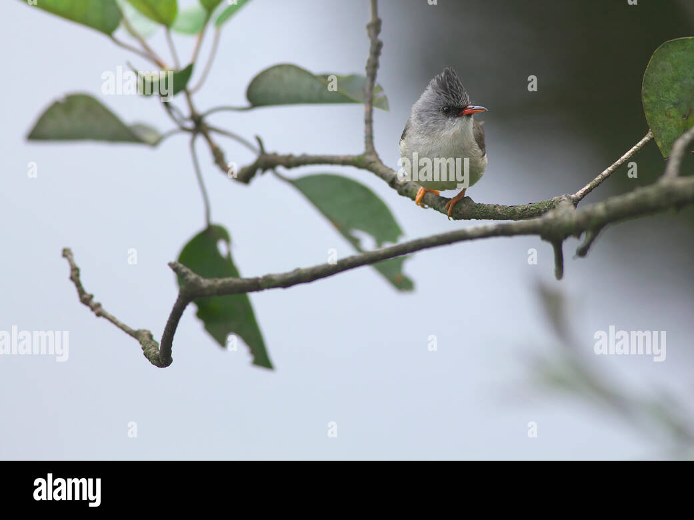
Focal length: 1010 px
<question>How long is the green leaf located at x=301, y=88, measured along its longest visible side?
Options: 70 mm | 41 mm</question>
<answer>70 mm</answer>
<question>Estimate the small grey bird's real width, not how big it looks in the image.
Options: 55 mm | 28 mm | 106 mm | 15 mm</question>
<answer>55 mm</answer>
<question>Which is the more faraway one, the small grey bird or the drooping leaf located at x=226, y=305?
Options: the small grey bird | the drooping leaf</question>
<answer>the small grey bird</answer>
